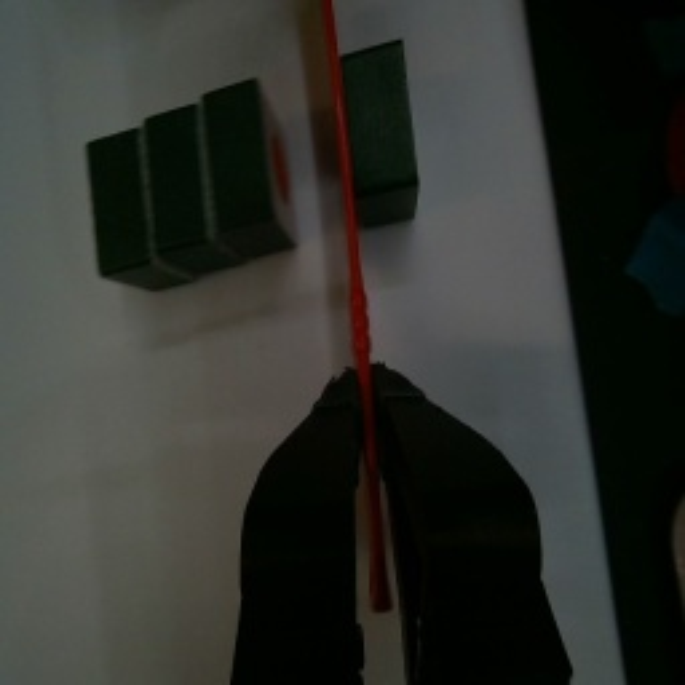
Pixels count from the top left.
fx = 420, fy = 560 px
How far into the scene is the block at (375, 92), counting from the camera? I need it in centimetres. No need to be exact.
13cm.
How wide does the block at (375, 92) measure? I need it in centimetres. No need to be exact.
2cm.
